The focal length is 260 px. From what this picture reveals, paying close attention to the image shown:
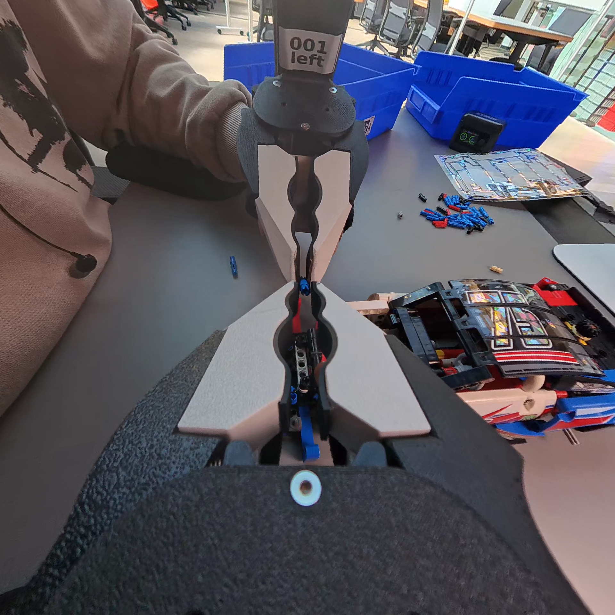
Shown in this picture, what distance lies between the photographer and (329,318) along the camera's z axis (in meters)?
0.10

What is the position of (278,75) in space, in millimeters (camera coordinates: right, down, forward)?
(-21, -170, 189)

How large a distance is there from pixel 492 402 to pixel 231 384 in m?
0.16

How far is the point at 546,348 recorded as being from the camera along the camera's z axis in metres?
0.16

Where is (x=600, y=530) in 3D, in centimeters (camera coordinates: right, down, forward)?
(18.4, 14.0, 16.2)

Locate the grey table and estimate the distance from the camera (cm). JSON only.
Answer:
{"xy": [166, 299], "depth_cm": 22.9}

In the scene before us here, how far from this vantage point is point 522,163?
1.477ft

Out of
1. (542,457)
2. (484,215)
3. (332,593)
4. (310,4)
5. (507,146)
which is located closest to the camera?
(332,593)

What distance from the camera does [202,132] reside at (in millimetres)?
262

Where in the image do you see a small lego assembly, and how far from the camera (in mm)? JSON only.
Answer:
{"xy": [304, 362], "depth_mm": 189}

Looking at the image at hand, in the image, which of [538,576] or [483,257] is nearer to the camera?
[538,576]

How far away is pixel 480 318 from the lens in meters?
0.17

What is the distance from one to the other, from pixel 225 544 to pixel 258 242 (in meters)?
0.27

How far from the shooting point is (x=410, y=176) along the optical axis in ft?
1.40

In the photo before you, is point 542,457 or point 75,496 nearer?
point 75,496

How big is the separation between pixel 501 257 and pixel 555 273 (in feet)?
0.21

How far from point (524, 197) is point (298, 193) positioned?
39.9 centimetres

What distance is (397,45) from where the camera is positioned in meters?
3.40

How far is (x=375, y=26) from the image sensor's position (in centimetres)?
396.6
